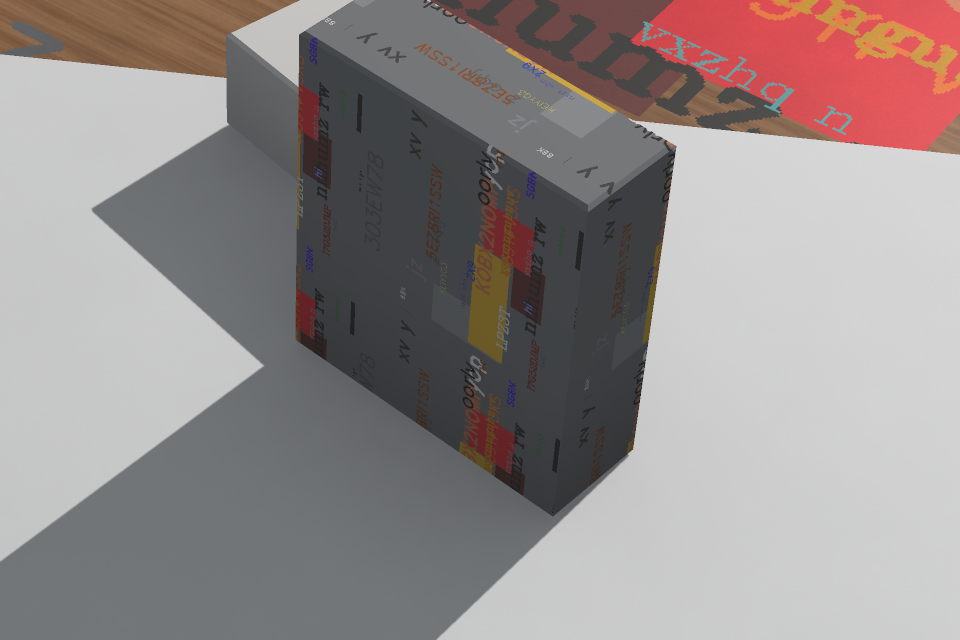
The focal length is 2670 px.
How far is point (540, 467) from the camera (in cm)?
52.9
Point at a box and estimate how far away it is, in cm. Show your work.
Pixel: (477, 242)
Edges: (298, 144), (646, 349)
Span in pixels = √((646 − 298)² + (349 − 144)²) = 404 px
Real span ≈ 8.0 cm
Depth = focal length × real span ÷ span in pixels = 2670 × 8.0 ÷ 404 = 52.9 cm
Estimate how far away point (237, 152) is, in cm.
61.0
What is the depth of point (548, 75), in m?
0.503
